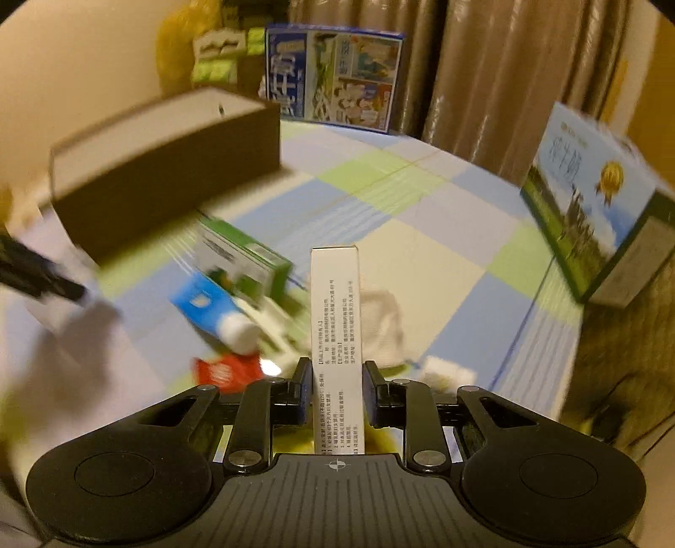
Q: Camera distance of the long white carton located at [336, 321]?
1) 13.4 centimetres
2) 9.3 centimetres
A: 1
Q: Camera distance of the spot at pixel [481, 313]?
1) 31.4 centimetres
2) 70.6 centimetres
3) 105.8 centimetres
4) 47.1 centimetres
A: 1
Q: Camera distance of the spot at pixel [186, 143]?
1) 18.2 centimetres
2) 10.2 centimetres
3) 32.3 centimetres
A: 3
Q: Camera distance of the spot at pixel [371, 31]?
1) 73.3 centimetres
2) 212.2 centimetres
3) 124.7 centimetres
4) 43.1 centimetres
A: 4
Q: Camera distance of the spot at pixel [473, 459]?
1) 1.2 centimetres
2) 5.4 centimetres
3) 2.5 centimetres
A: 2
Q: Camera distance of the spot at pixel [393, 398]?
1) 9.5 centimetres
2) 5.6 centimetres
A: 1
